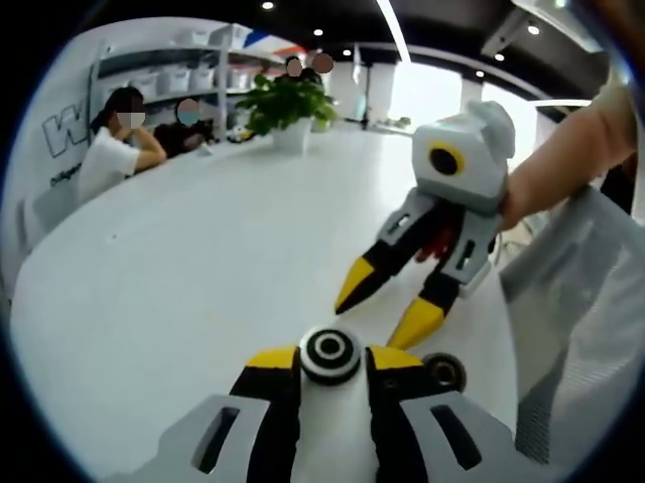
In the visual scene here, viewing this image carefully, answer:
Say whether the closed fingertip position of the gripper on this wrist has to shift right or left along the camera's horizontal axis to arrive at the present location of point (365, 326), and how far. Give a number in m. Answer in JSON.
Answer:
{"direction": "right", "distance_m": 0.026}

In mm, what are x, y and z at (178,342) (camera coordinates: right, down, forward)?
(-128, 81, 135)

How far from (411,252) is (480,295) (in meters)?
0.12

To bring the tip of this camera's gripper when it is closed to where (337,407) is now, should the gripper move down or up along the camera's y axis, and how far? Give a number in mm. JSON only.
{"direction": "down", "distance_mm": 47}

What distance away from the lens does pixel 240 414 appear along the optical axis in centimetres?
4.9

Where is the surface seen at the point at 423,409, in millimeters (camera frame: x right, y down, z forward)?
(31, 53, 50)

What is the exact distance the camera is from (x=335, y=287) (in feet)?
0.67

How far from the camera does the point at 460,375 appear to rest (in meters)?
0.11

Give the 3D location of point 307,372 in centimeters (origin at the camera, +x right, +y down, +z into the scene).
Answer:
(-1.4, 8.1, 12.1)

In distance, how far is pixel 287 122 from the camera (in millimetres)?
610

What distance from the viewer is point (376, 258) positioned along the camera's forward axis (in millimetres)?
170

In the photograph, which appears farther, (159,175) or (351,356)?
(159,175)

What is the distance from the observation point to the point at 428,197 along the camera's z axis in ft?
0.56

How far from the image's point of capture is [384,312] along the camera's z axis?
18.1cm

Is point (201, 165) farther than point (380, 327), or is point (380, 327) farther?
point (201, 165)

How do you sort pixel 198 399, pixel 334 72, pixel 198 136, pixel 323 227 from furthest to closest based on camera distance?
1. pixel 334 72
2. pixel 198 136
3. pixel 323 227
4. pixel 198 399

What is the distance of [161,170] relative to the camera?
1.974ft

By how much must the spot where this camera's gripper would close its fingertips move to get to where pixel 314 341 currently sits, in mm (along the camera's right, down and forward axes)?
(-13, 5, 18)

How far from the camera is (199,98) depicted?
1627mm

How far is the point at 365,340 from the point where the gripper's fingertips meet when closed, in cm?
5.2

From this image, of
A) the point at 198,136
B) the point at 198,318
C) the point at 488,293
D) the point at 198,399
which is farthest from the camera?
the point at 198,136

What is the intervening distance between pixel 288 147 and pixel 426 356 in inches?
30.63

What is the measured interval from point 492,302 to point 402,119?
436.6cm

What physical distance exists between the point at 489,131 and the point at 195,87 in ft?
7.86

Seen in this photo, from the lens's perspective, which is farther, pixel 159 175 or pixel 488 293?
pixel 159 175

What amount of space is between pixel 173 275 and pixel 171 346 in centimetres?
9.5

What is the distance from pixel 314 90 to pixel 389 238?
0.67m
